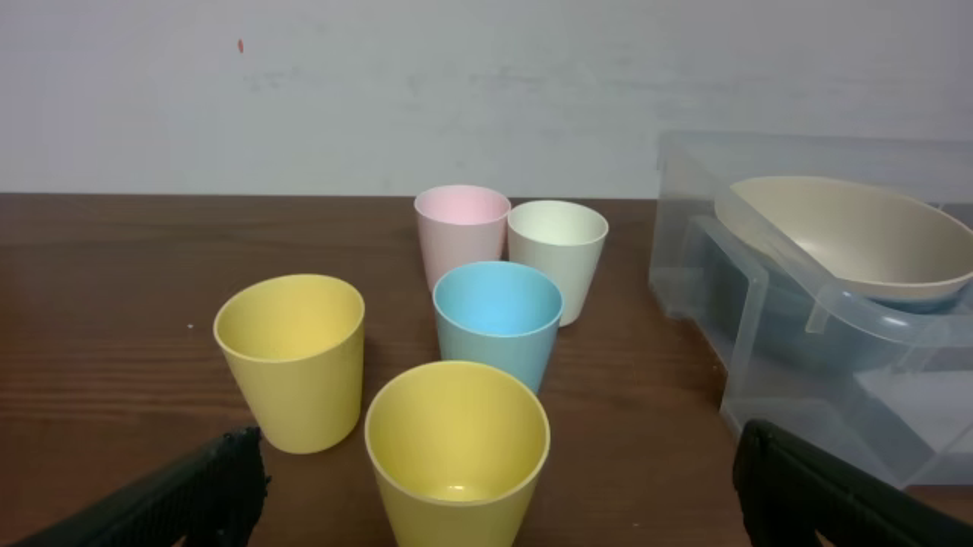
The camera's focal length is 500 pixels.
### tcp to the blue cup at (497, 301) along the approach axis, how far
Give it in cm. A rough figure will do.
About 21 cm along the axis.

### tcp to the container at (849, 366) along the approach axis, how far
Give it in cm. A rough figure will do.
About 13 cm along the axis.

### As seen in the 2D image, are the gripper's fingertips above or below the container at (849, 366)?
The gripper's fingertips appear below the container at (849, 366) in the 2D image.

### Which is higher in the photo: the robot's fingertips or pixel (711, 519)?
In the photo, the robot's fingertips appear higher than pixel (711, 519).

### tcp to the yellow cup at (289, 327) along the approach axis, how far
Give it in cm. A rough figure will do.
About 18 cm along the axis.

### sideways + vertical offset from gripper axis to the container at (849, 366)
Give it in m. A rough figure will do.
In the gripper's own frame, pointing the fingers straight at the container at (849, 366) calls for a shift of 0.18 m right and 0.07 m down.

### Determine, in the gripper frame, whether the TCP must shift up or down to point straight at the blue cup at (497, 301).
In the gripper's own frame, pointing straight at the blue cup at (497, 301) requires the gripper to move down.

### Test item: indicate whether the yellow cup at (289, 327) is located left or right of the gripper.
I'd say left.

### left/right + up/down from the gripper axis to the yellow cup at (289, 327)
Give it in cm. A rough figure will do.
It's 12 cm left and 8 cm down in the gripper's frame.

